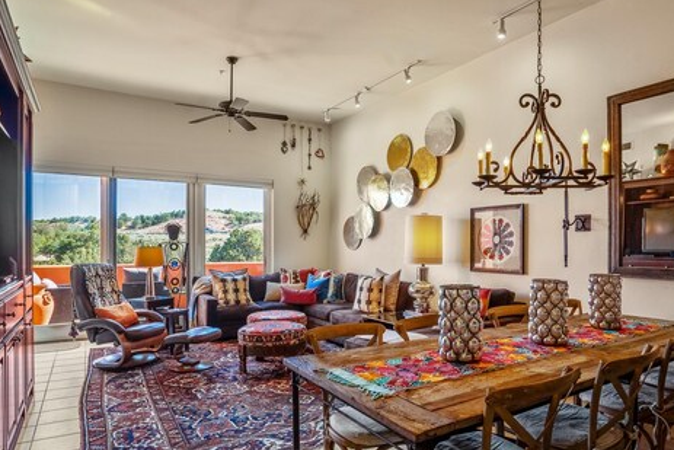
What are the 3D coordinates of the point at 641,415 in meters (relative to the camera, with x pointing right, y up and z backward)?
(1.45, -0.91, -2.03)

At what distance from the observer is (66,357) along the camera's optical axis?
5.20 meters

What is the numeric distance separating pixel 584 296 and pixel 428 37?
2.77m

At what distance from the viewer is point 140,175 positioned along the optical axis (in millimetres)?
6498

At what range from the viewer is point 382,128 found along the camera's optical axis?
645 centimetres

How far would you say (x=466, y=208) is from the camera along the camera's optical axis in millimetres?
4964

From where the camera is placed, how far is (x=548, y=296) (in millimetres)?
2181

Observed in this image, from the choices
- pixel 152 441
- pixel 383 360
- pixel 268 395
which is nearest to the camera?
pixel 383 360

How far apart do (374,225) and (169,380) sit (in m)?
3.38

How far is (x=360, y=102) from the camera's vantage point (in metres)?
6.55

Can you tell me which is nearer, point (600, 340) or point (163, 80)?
point (600, 340)

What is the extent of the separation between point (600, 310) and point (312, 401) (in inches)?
87.6

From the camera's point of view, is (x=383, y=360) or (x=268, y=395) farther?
(x=268, y=395)

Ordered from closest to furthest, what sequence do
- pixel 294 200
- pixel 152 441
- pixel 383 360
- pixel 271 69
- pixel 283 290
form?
pixel 383 360
pixel 152 441
pixel 271 69
pixel 283 290
pixel 294 200

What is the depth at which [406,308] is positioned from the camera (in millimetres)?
5383

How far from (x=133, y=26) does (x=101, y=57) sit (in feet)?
3.28

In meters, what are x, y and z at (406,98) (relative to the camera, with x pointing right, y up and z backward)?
(0.92, 1.63, -5.96)

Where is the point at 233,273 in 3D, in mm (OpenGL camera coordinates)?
(-1400, -669, -6338)

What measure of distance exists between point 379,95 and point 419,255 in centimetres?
248

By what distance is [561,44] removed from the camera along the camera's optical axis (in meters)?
4.01

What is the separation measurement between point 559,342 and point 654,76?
240 centimetres

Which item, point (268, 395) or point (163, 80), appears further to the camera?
point (163, 80)

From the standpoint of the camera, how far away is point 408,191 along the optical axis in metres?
5.80
